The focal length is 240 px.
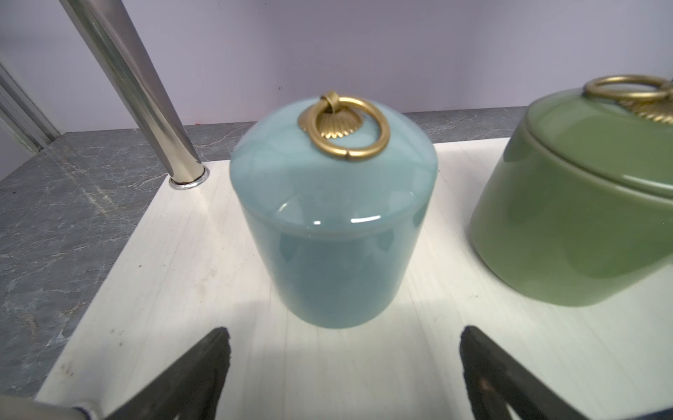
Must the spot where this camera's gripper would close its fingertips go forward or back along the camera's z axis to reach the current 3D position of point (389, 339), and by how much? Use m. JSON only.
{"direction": "forward", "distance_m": 0.020}

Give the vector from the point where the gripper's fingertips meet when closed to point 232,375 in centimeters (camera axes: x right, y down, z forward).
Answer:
(-4.8, 2.0, 1.0)

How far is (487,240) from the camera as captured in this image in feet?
0.433

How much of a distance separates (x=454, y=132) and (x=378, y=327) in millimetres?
356

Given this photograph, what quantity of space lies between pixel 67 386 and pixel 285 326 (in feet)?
0.307

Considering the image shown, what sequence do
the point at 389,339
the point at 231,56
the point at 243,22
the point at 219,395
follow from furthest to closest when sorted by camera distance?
the point at 231,56, the point at 243,22, the point at 389,339, the point at 219,395

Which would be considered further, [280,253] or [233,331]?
[233,331]

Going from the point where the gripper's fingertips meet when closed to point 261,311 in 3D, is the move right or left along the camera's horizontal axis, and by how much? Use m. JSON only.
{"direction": "left", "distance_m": 0.041}

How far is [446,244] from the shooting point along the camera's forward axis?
0.495 ft

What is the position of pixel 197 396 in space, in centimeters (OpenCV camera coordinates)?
(-5.1, 6.3, 8.4)

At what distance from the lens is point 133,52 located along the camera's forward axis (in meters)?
0.138

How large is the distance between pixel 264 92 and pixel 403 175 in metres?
0.401

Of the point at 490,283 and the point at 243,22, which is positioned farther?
the point at 243,22

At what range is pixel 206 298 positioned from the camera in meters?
0.129

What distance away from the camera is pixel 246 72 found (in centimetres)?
38.1

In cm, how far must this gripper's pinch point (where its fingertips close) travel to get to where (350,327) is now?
2.5

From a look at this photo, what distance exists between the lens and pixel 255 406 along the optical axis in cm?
9.8

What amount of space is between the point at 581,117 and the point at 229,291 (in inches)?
6.97

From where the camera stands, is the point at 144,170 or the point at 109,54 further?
the point at 144,170

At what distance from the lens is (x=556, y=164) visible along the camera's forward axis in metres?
0.089

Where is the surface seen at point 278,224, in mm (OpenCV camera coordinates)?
(-18, 5, 69)

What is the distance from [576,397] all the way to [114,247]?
1.152ft

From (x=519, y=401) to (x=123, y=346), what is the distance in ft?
0.522

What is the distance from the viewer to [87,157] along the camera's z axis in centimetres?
33.8

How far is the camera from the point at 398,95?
42.9 centimetres

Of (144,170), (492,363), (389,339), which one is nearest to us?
(492,363)

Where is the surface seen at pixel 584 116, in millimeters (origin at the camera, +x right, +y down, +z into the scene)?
(94, -33, 90)
